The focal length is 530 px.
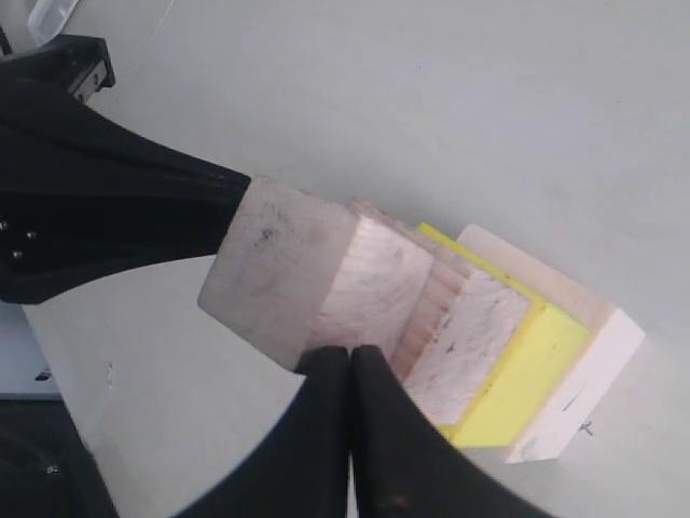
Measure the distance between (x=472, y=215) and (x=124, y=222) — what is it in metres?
0.245

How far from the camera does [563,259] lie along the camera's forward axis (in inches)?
12.39

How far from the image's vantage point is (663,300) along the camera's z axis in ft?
0.914

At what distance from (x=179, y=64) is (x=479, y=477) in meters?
0.668

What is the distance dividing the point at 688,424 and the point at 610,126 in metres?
0.167

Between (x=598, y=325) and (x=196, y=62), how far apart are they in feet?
1.806

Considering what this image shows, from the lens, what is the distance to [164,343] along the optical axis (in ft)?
1.705

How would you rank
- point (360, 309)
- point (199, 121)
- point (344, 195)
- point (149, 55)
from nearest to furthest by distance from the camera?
point (360, 309) → point (344, 195) → point (199, 121) → point (149, 55)

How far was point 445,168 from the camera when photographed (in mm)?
380

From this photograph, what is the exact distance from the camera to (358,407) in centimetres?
9.4

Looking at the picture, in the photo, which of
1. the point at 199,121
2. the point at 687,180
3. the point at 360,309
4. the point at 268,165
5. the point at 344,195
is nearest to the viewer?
the point at 360,309

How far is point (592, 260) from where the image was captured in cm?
30.5

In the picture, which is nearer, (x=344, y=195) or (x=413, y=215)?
(x=413, y=215)

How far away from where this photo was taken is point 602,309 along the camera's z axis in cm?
22.2

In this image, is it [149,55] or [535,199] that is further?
[149,55]

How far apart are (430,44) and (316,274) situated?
341 mm

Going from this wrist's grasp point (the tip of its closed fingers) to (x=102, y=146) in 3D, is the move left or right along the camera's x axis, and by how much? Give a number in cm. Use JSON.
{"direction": "left", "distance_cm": 7.3}

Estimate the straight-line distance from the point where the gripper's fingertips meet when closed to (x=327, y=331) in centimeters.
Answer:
1.4

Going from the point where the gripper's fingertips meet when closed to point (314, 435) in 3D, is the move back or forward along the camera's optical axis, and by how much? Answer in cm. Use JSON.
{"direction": "back", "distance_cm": 3.9}

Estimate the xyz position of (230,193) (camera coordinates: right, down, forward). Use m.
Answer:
(-0.036, -0.014, 0.168)

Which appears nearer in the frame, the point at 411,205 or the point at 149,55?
the point at 411,205

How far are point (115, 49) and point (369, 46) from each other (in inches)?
19.15

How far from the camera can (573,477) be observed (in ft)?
0.925

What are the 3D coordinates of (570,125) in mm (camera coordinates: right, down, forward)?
(142, -70, 333)

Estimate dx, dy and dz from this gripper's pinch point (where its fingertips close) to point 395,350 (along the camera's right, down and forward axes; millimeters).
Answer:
(13, -2, 30)

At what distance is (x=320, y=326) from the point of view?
125 millimetres

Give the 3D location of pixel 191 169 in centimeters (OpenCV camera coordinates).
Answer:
(-4.7, -2.1, 16.6)
